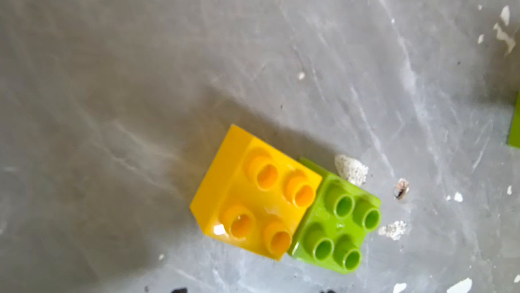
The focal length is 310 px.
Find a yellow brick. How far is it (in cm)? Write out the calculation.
Position in the image: (256, 191)
Edge pixels: (230, 243), (278, 151)
Size in the image = √((278 - 230)² + (243 - 151)²) = 104 px
Physical size ≈ 3.0 cm
Distance from the camera = focal length · physical size / size in the image = 310 · 3.0 / 104 = 8.9 cm
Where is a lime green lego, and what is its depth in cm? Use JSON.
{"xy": [342, 216], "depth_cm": 10.8}
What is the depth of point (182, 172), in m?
0.10
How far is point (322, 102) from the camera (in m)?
0.12
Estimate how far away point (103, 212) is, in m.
0.10
